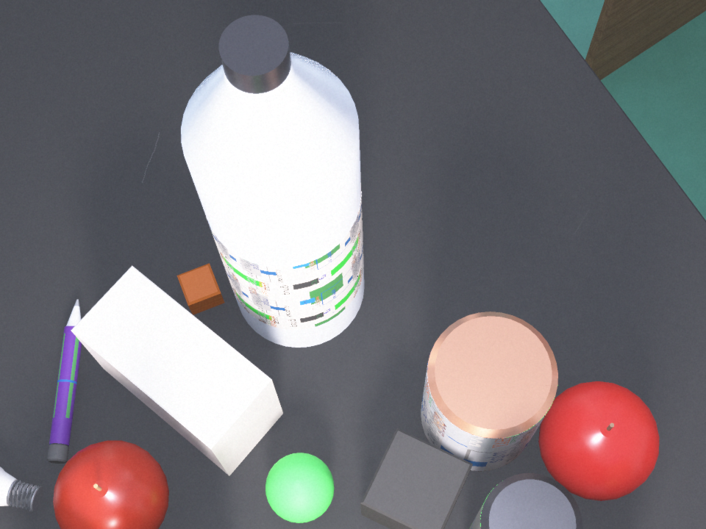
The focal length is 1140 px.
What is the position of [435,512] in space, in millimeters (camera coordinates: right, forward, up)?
(49, 676, -147)

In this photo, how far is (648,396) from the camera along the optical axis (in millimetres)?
750

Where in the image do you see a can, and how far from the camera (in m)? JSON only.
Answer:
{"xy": [487, 389], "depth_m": 0.641}

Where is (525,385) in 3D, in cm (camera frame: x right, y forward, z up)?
(9.7, 64.1, -6.8)

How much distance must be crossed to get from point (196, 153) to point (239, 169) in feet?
0.089

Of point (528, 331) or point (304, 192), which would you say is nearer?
point (304, 192)

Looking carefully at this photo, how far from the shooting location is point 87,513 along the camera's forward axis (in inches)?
26.36

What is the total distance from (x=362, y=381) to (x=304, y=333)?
5.4 centimetres

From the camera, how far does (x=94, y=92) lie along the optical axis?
837 mm

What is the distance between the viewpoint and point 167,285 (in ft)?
2.572

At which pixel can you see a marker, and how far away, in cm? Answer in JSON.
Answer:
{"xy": [65, 391], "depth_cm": 74.6}

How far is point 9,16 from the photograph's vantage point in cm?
86.2

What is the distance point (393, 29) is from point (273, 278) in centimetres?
29.0

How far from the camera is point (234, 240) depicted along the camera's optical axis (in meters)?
0.601

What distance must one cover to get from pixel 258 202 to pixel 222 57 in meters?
0.082

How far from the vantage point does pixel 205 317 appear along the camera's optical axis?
2.543 ft

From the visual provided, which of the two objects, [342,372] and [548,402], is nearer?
[548,402]

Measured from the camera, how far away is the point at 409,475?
684mm

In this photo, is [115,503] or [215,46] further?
[215,46]
